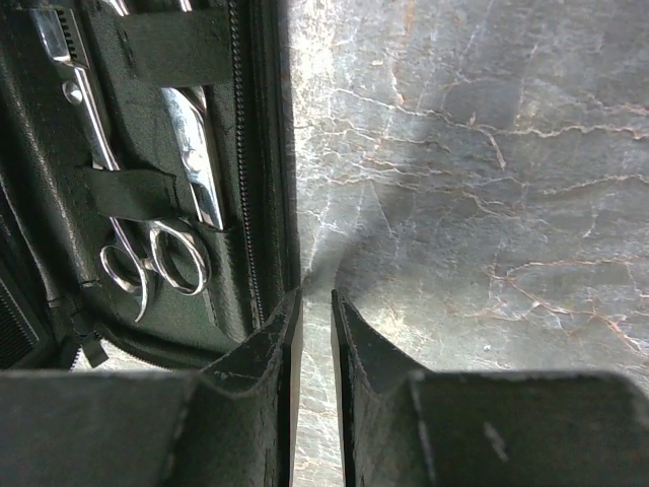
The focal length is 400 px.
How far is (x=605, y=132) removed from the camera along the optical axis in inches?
3.86

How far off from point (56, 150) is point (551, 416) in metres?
0.16

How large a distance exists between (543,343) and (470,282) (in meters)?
0.03

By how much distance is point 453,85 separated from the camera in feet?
0.34

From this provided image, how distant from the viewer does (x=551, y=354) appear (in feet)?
0.45

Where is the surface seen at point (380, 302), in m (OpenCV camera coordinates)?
(0.022, 0.022, 0.147)

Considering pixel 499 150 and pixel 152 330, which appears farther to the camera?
pixel 152 330

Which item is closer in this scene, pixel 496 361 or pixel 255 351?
pixel 255 351

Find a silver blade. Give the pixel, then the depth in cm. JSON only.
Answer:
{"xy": [200, 162], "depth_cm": 12.4}

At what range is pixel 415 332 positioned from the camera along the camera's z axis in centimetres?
14.9

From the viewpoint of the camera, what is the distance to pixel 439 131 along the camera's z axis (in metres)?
0.11

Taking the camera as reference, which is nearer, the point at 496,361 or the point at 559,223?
the point at 559,223

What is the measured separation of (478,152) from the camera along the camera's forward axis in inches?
4.32

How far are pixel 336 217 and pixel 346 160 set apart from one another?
0.067 ft

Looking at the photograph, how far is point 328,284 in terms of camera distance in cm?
15.0

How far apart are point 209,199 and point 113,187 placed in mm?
37

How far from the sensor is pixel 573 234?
113 millimetres

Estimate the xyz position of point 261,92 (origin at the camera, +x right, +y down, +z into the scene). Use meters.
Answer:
(-0.018, -0.044, 0.113)
